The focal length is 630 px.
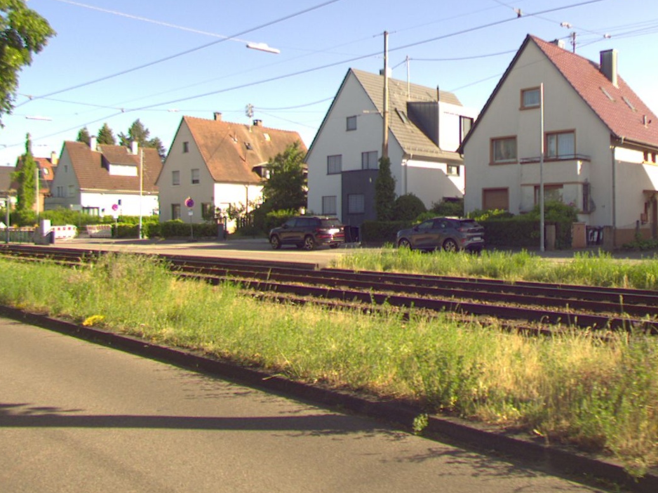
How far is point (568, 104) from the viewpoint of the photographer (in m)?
31.1

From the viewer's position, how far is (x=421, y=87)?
4792 centimetres

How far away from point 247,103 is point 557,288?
5605 centimetres

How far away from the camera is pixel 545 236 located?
2587cm

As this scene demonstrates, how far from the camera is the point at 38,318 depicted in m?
10.0

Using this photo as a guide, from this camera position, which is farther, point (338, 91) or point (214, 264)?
point (338, 91)

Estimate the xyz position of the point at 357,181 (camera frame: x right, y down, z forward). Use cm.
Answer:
(187, -407, 4093)

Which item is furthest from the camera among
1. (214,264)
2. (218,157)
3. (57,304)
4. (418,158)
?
(218,157)

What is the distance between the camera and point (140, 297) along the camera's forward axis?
374 inches

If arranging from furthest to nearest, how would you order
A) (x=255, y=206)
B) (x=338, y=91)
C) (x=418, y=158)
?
1. (x=255, y=206)
2. (x=338, y=91)
3. (x=418, y=158)

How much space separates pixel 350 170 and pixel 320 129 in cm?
554

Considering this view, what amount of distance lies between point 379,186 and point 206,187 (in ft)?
93.0

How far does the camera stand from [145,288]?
36.5ft

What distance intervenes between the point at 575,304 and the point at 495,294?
1859 mm

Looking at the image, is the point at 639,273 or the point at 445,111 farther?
the point at 445,111

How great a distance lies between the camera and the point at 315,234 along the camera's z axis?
103ft

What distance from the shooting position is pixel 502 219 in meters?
27.4

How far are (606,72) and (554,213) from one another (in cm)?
1543

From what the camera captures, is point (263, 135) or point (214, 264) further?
point (263, 135)

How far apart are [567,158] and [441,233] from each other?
9241 millimetres

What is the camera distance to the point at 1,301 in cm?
1148

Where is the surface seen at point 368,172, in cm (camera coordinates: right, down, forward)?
(257, -461, 4013)

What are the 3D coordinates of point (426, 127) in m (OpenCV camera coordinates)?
(6.76, -8.00, 42.94)
